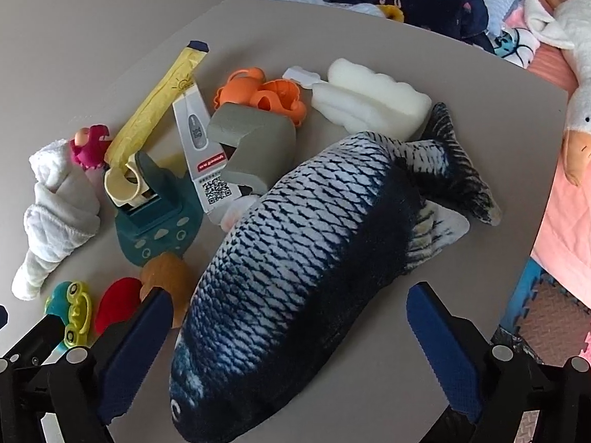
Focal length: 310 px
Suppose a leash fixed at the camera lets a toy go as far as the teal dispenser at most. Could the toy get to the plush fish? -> yes
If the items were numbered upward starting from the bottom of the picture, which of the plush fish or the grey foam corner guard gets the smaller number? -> the plush fish
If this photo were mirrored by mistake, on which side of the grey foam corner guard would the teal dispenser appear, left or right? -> right
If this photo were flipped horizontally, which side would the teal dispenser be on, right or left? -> right
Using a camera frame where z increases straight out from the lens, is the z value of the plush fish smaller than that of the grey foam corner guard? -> yes
